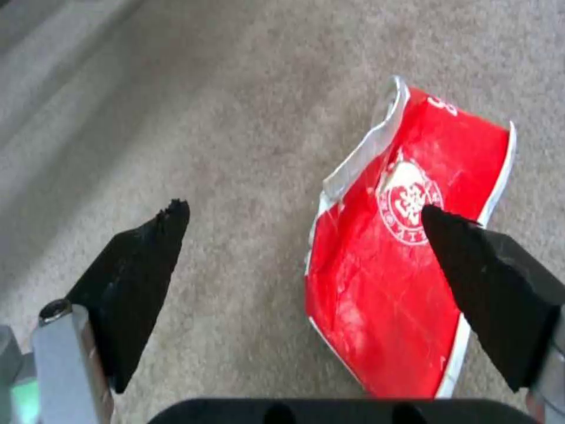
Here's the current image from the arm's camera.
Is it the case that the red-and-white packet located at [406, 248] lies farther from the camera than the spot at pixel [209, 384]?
Nope

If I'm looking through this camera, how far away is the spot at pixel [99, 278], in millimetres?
76

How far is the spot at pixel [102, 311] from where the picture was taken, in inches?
2.7

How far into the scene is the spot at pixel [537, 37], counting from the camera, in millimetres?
235

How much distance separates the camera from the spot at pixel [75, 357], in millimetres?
59

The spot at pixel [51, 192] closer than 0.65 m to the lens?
Yep

